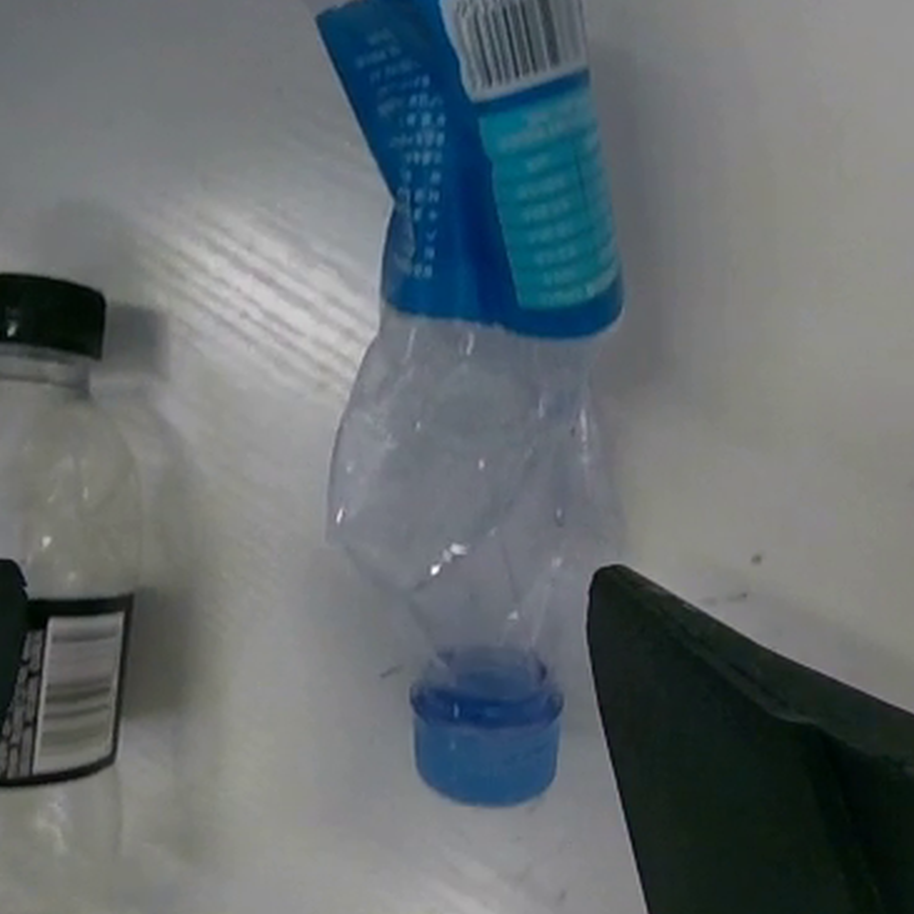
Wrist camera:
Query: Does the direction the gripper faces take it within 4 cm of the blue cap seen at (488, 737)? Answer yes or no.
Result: No.
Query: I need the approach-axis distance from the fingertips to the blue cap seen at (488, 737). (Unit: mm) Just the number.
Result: 7
